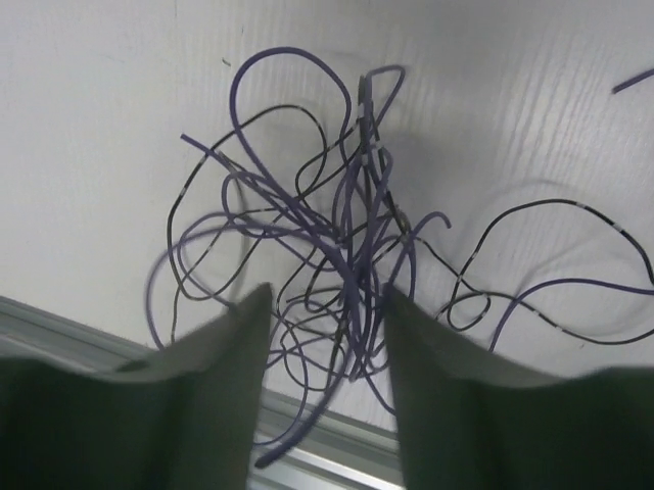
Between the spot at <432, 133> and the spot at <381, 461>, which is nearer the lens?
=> the spot at <432, 133>
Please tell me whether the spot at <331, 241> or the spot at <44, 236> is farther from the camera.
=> the spot at <44, 236>
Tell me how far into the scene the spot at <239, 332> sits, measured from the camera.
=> 9.7 cm
